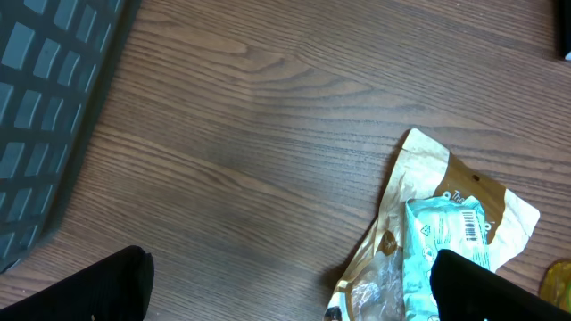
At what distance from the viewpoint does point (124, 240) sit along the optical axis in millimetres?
290

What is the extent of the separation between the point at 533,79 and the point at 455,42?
8.6 centimetres

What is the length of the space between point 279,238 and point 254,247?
26 mm

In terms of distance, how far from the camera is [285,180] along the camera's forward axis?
288 millimetres

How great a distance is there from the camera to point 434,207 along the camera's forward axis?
0.24 meters

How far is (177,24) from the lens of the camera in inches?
11.46

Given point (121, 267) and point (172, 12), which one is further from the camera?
point (172, 12)

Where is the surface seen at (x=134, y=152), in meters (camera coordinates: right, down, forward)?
(-0.153, -0.009, 0.290)

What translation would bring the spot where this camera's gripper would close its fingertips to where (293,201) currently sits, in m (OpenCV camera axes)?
(0.008, 0.006, 0.193)

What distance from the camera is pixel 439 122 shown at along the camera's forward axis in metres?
0.29

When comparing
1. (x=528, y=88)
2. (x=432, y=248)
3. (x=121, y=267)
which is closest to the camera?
(x=121, y=267)

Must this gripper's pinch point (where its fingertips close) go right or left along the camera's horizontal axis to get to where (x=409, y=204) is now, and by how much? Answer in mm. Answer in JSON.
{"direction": "right", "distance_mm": 107}

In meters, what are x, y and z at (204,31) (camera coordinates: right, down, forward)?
(-0.082, -0.131, 0.291)

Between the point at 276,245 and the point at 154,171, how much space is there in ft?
0.47

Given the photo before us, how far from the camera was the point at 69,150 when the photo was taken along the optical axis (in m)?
0.25

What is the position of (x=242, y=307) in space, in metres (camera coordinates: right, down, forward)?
(-0.044, 0.146, 0.288)

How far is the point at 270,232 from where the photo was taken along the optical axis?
0.945 ft

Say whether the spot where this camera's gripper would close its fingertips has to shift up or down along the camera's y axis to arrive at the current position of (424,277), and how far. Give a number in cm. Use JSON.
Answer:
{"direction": "down", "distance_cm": 6.1}

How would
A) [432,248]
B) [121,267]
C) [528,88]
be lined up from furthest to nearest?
[528,88] > [432,248] > [121,267]

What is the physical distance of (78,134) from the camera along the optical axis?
256 millimetres

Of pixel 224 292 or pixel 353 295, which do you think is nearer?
pixel 353 295

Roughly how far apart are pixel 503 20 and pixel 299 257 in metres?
0.31

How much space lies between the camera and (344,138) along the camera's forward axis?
11.33 inches

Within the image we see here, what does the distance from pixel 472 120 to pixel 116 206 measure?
367 mm

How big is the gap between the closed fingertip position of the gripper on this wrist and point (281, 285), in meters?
0.21

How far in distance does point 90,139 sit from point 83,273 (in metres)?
0.27
